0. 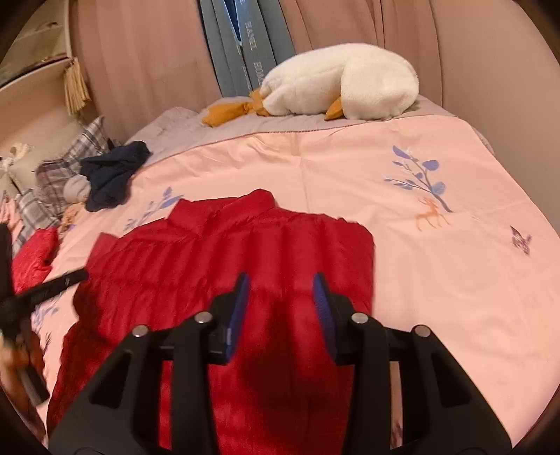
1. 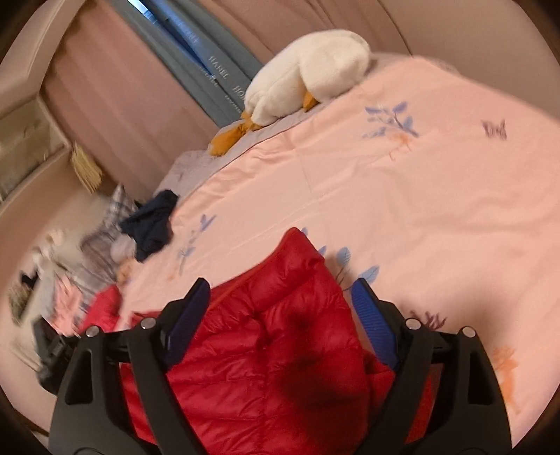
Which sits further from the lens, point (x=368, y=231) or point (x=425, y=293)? Point (x=368, y=231).
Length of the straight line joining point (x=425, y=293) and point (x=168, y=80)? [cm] 151.4 cm.
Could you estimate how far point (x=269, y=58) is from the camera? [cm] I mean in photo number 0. 90.6 cm.
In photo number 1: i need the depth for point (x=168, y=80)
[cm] 99.3 cm.
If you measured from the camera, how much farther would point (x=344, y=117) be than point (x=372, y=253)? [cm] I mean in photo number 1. 26.8 cm.
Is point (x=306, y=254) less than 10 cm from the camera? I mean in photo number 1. No.
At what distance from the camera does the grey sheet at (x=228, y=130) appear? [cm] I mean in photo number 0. 55.8 cm.
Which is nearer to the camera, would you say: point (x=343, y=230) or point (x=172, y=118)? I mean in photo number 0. Point (x=343, y=230).
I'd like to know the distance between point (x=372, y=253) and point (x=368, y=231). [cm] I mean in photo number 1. 3.4 cm.
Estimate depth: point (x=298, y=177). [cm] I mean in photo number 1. 44.8 cm.
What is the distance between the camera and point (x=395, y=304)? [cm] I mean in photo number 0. 18.6 cm.
